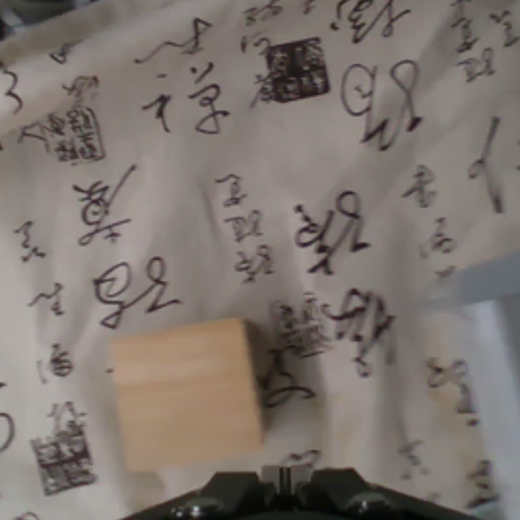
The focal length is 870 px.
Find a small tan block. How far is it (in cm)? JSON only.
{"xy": [185, 381], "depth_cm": 38.6}
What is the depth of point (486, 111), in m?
0.459
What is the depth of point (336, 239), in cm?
44.3
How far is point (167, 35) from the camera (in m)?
0.409
